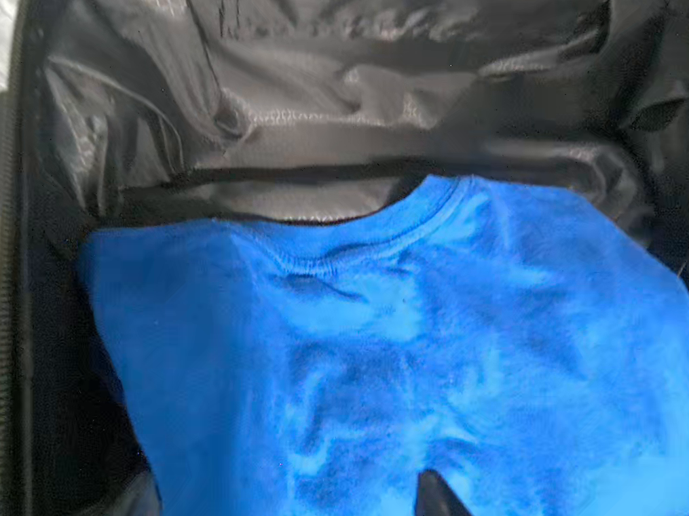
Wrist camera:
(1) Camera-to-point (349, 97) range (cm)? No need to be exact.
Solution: 29
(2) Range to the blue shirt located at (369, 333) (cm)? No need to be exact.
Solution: 21
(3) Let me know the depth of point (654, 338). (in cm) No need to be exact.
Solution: 22
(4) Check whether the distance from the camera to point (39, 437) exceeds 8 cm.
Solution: Yes.
